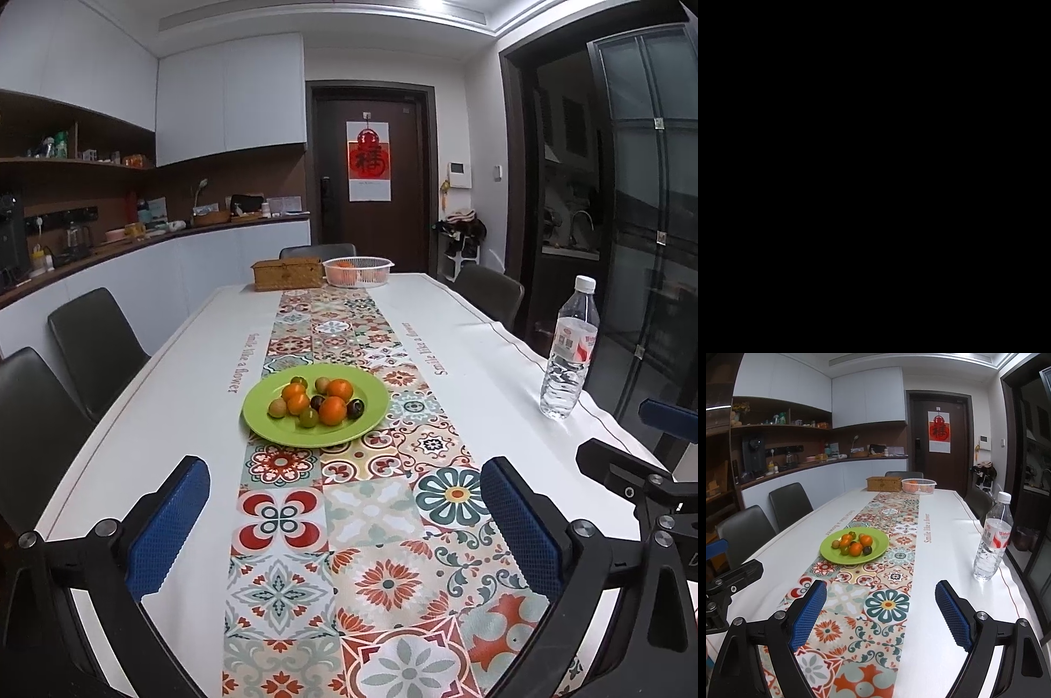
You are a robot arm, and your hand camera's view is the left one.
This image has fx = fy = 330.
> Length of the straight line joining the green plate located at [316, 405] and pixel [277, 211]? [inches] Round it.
79 inches
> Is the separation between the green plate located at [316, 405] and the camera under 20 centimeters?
No
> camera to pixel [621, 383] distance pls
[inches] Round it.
46 inches
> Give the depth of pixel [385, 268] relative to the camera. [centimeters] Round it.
116 centimeters
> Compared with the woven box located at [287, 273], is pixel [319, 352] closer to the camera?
Yes
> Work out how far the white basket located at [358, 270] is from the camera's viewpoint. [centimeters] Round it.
112 centimeters
